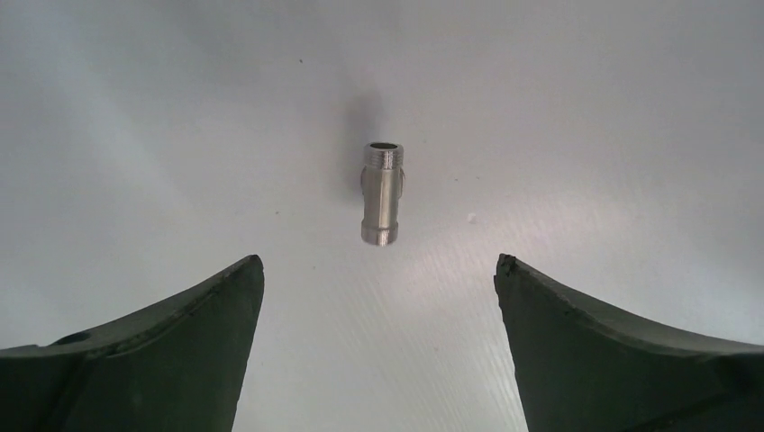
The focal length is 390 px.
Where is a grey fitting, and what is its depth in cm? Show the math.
Location: (383, 175)
Endpoints: (382, 143), (382, 245)
Apparent size = 245 − 143 = 102 px
Actual size ≈ 5.6 cm
Depth = focal length × actual size / apparent size = 390 × 5.6 / 102 = 21.4 cm
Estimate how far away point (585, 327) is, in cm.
8.3
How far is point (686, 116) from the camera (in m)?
0.212
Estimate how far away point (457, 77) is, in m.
0.204
